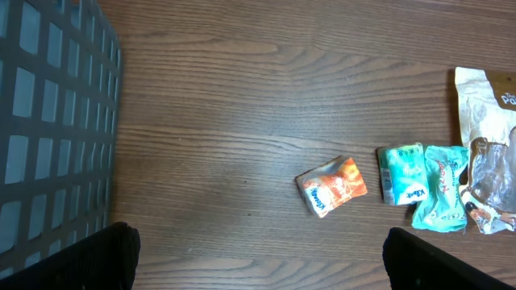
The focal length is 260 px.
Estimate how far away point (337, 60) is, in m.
0.36
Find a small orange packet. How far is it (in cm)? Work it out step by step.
Position in the image: (332, 184)
Opposite edges: (304, 199), (358, 170)
Span in the image = √((358 - 304)² + (199 - 170)²) = 61 px
Actual span ≈ 7.6 cm
Depth = focal length × actual span / span in the image = 260 × 7.6 / 61 = 32.4 cm
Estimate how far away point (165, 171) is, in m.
0.33
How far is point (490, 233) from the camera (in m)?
0.34
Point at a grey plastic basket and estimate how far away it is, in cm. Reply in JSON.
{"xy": [61, 69], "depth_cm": 17.8}
